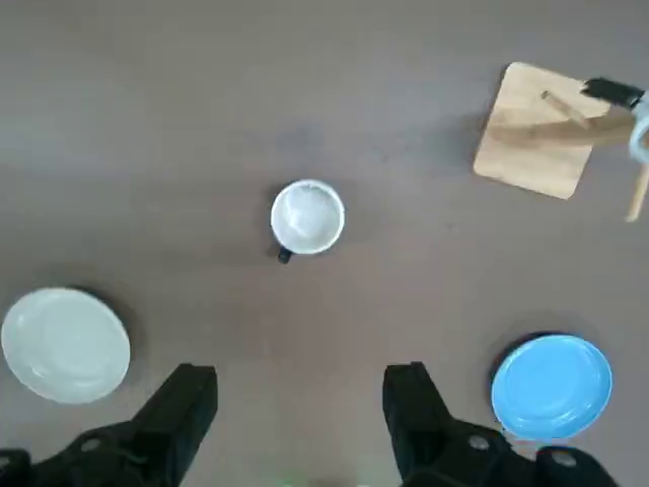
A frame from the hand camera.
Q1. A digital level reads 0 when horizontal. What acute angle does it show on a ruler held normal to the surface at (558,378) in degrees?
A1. 88°.

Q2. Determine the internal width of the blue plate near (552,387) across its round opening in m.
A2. 0.182 metres.

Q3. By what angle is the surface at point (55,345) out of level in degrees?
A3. 1°.

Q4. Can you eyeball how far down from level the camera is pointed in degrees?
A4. 78°.

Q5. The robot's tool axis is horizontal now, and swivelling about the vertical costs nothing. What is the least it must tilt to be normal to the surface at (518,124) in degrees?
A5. 88°.

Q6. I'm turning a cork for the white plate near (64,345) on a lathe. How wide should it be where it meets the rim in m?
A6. 0.183 metres.

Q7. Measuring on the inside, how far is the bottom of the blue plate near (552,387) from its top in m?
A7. 0.015 metres.

